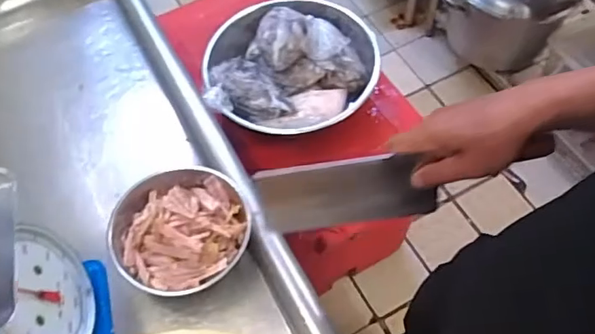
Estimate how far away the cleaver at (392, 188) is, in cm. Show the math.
Edge pixels: (255, 190), (555, 149)
Real size ≈ 32.7 cm
Size in the image = sqrt((555 - 255)^2 + (190 - 149)^2) = 303 px
Focal length ≈ 520 px
Depth = focal length * real size / size in the image = 520 * 32.7 / 303 = 56.1 cm
